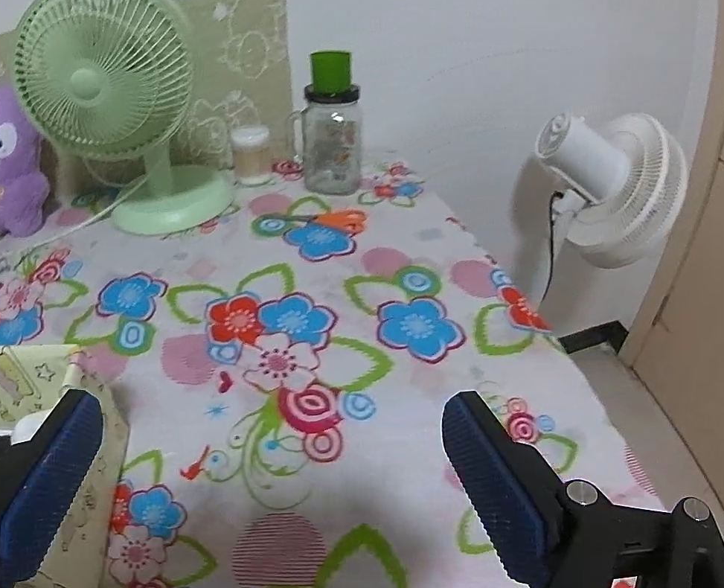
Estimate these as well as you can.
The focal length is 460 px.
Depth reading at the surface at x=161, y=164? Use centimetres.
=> 53.5 cm
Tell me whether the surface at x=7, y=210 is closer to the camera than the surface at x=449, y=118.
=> yes
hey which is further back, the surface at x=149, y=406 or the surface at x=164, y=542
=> the surface at x=149, y=406
